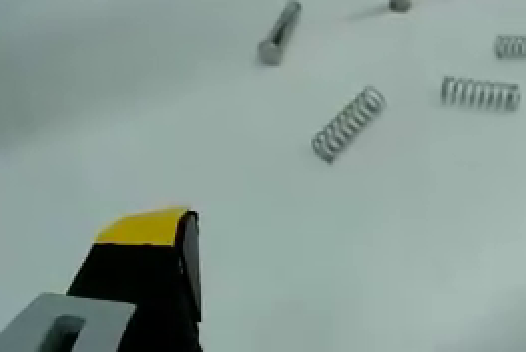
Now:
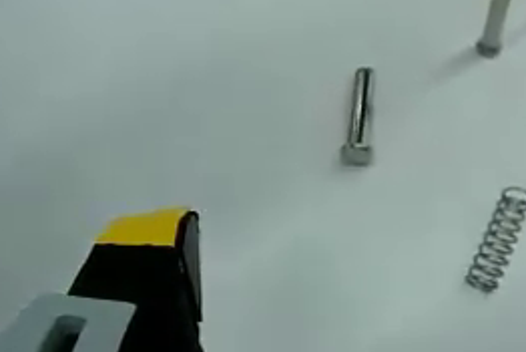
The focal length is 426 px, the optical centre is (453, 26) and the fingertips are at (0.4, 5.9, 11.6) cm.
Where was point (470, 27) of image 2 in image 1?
out of view
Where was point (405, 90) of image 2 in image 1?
[322, 24]
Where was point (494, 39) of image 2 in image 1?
out of view
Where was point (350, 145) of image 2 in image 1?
[267, 44]
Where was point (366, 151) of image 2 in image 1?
[278, 52]
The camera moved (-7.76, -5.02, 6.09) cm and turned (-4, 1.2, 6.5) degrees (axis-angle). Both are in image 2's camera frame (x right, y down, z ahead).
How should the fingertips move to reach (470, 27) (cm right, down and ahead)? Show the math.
Match in image 1: out of view, so can't triangulate
Depth ≈ 29.9 cm
Right of the camera = (x - centre x) × depth / focal length = (470 - 453) × 29.9 / 426 = 1.2 cm
Down from the camera = (y - centre y) × depth / focal length = (27 - 26) × 29.9 / 426 = 0.1 cm
From the fingertips = (right, down, depth) - fingertips = (1.2, 0.1, 29.9) - (0.4, 5.9, 11.6) = (0.8, -5.8, 18.3) cm
If I closed now, would that point be between the fingertips? no
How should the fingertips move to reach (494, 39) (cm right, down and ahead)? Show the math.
Match in image 1: out of view, so can't triangulate
Depth ≈ 27.3 cm
Right of the camera = (x - centre x) × depth / focal length = (494 - 453) × 27.3 / 426 = 2.6 cm
Down from the camera = (y - centre y) × depth / focal length = (39 - 26) × 27.3 / 426 = 0.8 cm
From the fingertips = (right, down, depth) - fingertips = (2.6, 0.8, 27.3) - (0.4, 5.9, 11.6) = (2.2, -5.1, 15.7) cm
If I closed now, would that point be between the fingertips? no
